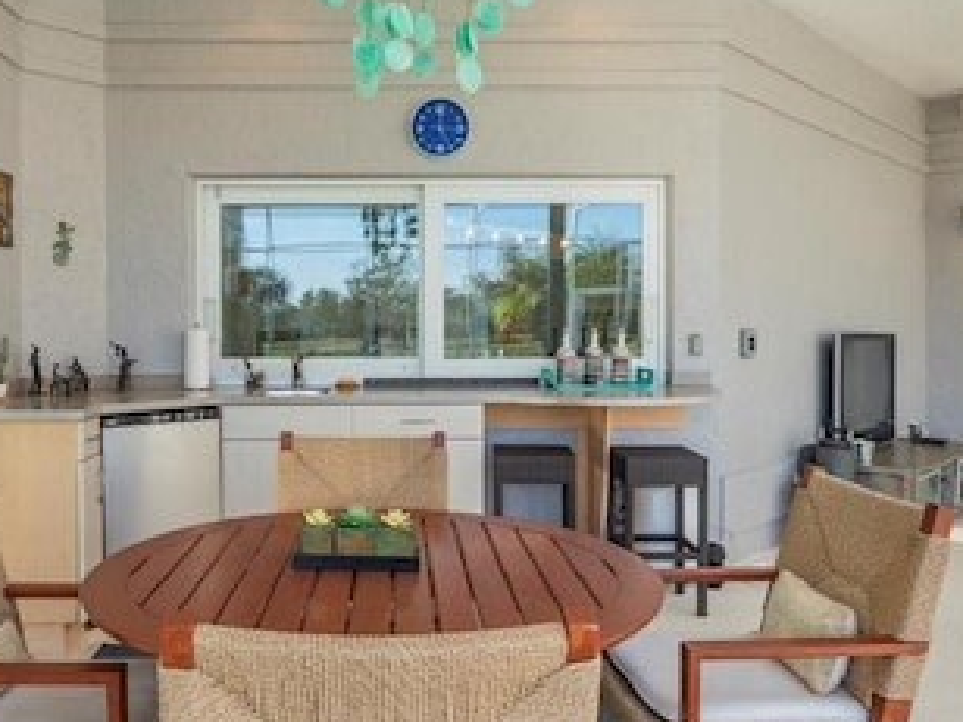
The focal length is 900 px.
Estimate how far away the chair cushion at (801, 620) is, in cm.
194.8
